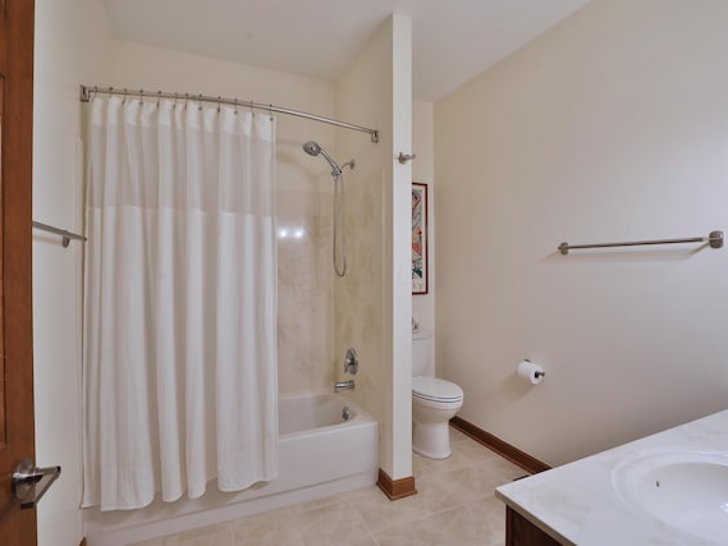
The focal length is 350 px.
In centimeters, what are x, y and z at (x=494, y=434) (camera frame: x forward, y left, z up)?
(241, -87, -108)

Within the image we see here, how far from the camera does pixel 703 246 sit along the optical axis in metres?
1.49

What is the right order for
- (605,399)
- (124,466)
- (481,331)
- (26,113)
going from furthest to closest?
(481,331), (605,399), (124,466), (26,113)

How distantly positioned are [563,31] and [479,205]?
1039 mm

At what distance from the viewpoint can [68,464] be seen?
1.30 m

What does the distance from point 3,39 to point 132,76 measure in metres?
1.86

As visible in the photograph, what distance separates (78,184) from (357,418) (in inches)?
70.4

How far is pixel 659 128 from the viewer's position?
1.61 meters

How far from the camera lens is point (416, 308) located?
287cm

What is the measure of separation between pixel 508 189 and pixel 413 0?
119 cm

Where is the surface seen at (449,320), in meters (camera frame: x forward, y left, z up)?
(2.79, -0.67, -0.37)

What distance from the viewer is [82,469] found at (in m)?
1.43

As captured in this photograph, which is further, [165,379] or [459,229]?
[459,229]

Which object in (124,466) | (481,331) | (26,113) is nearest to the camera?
(26,113)

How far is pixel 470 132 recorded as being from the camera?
2.57 m

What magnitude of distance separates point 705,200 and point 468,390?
1.73 m

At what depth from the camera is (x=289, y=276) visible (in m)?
2.48

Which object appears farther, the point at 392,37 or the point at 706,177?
the point at 392,37

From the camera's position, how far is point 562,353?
1.99 m

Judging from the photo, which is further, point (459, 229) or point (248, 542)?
point (459, 229)

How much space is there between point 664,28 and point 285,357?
8.62 feet

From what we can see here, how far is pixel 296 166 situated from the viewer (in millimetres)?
2490

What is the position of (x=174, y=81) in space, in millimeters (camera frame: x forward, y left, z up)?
(2194, 1205, 1218)
